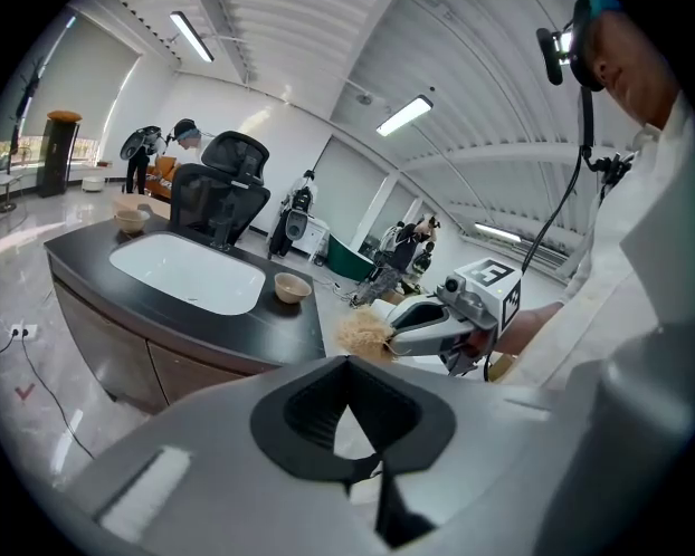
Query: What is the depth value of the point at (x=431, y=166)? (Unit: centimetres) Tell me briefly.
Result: The point at (x=431, y=166) appears at a camera distance of 280.4 centimetres.
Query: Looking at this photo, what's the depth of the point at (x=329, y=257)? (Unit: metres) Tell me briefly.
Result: The point at (x=329, y=257) is at a depth of 3.515 metres.
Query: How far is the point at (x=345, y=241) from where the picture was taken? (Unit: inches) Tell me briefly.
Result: The range from the camera to the point at (x=345, y=241) is 157.8 inches.
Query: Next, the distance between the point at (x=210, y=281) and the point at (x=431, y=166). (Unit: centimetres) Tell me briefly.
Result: The real-world distance between the point at (x=210, y=281) and the point at (x=431, y=166) is approximately 389.4 centimetres.
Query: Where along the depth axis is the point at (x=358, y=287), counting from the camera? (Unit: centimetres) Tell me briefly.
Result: From the lens, the point at (x=358, y=287) is about 332.1 centimetres away.
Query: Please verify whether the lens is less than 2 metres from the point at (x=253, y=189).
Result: yes
